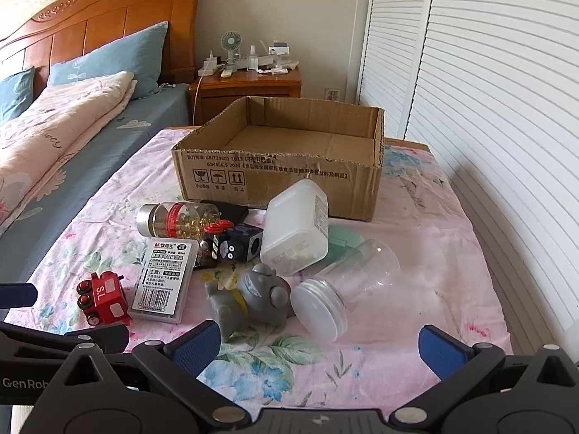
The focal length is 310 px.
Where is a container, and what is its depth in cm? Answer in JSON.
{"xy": [295, 238], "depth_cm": 27.0}
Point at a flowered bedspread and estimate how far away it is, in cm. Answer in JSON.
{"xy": [375, 367], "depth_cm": 23.6}
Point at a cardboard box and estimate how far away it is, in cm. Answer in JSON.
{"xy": [263, 145], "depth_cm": 48.0}
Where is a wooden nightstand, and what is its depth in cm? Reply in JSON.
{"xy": [217, 92], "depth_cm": 110.7}
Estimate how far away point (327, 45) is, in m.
1.351
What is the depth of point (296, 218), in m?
0.281
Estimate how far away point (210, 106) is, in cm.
114.8
